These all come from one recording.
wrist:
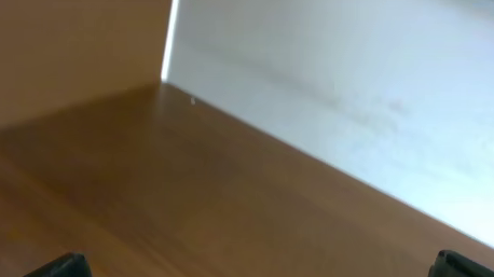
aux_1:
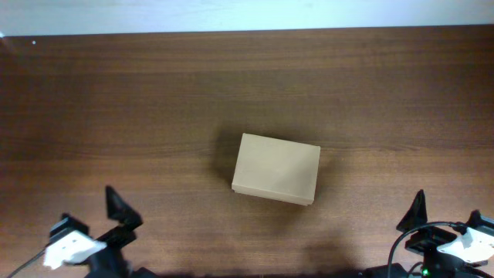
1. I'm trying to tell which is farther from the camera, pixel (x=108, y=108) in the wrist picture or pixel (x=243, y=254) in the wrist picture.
pixel (x=108, y=108) in the wrist picture
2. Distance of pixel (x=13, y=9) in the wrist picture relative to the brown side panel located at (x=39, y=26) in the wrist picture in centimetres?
4.4
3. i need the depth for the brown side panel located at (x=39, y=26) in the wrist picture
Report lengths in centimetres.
53.8
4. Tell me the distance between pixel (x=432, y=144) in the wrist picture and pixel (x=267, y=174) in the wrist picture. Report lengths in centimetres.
31.0
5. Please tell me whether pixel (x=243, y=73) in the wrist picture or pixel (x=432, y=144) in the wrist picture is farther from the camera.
pixel (x=243, y=73) in the wrist picture
